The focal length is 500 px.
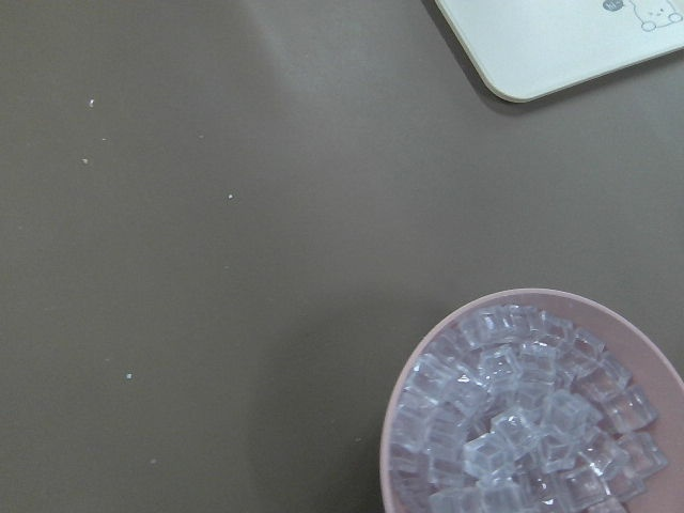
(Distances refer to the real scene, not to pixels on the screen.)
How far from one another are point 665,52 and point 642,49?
0.074ft

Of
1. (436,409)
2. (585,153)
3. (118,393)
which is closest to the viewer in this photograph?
(436,409)

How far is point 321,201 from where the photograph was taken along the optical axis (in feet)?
1.36

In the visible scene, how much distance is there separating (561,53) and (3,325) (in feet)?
1.80

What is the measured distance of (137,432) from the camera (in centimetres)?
33.9

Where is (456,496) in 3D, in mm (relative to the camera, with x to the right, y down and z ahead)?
(67, 138, 290)

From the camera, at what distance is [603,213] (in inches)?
17.75

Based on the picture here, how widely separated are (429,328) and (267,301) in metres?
0.13

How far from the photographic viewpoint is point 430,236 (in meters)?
0.42

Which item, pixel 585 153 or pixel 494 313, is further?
pixel 585 153

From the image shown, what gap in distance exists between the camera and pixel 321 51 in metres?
0.47

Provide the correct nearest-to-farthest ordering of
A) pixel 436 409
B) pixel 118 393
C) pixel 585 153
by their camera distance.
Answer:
1. pixel 436 409
2. pixel 118 393
3. pixel 585 153

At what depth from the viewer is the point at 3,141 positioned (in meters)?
0.39

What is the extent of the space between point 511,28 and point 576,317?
335 millimetres

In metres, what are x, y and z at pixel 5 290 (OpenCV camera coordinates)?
(-0.243, 0.022, 0.357)

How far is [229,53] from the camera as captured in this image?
450mm

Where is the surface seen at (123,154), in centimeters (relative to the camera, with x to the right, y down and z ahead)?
(-17.8, -8.5, 40.4)

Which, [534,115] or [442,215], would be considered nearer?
[442,215]

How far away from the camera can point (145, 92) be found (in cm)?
42.5

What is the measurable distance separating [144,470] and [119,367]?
7.3 centimetres

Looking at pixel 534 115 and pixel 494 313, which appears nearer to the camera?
pixel 494 313

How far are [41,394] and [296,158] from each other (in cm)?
25.9

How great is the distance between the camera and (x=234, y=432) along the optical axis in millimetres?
348
